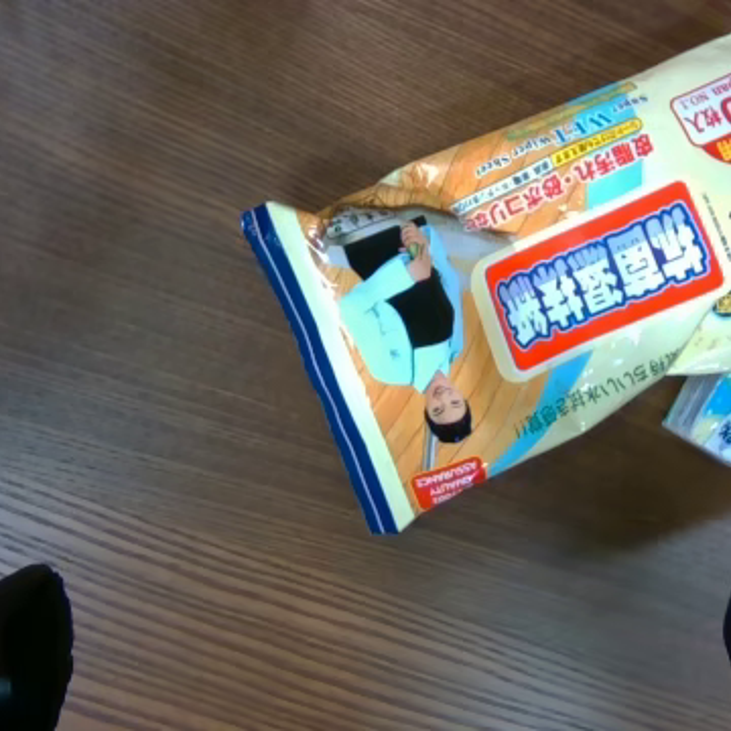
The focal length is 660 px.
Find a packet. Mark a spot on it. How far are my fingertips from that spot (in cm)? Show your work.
Where the fingertips would meet: at (392, 600), depth ≈ 9.5 cm
Packet: at (504, 287), depth ≈ 24.5 cm
Ahead = object depth - fingertip depth = 24.5 - 9.5 = 15.0 cm
Right of the fingertips ≈ 4.0 cm
Down from the fingertips ≈ -6.3 cm
Distance = √(ahead² + right² + down²) = √(15.0² + 4.0² + (-6.3)²) = 16.8 cm
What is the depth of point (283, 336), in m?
0.268
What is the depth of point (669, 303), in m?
0.246
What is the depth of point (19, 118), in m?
0.236
